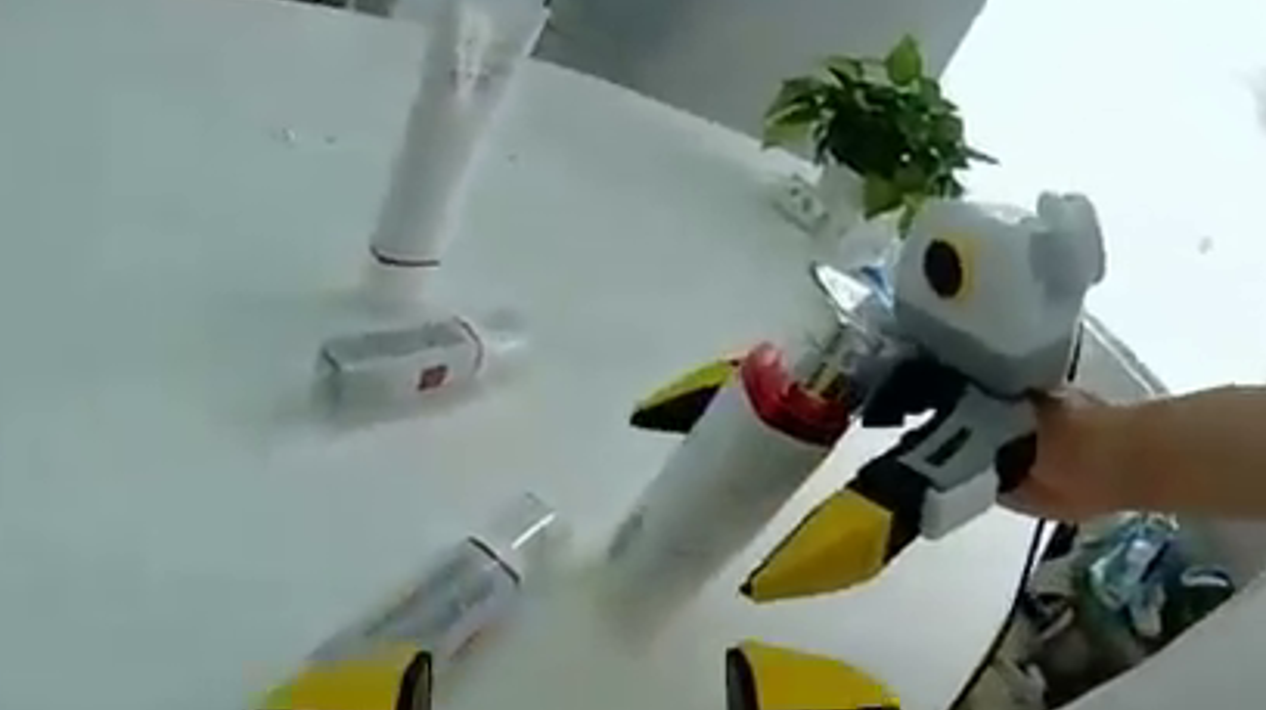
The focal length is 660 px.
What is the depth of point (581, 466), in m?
0.337
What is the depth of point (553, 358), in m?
0.404
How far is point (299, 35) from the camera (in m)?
0.729
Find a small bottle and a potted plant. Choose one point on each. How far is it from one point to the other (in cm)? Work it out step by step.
Small bottle: pixel (386, 367), depth ≈ 29.5 cm
Potted plant: pixel (882, 125), depth ≈ 91.7 cm
Difference across the image ≈ 69.4 cm
Depth difference = 91.7 - 29.5 = 62.2 cm
Straight-line distance = √(difference across the image² + depth difference²) = √(69.4² + 62.2²) = 93.2 cm
